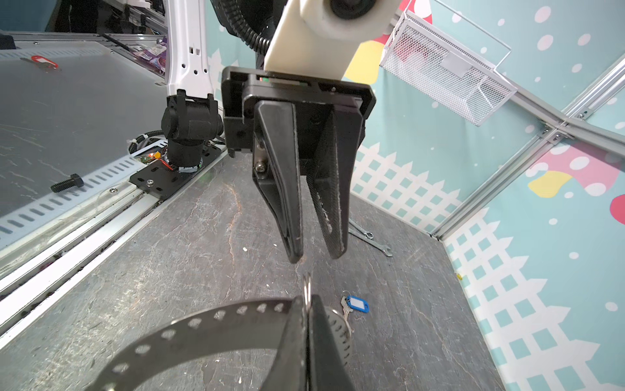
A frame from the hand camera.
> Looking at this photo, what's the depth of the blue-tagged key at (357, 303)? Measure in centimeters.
40.3cm
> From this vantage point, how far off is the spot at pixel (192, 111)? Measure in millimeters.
366mm
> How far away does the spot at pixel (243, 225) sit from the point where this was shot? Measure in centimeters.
42.5cm
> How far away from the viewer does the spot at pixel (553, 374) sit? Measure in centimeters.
39.8cm
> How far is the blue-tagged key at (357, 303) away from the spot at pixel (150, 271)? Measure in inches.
13.3in
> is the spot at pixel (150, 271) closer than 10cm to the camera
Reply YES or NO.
NO
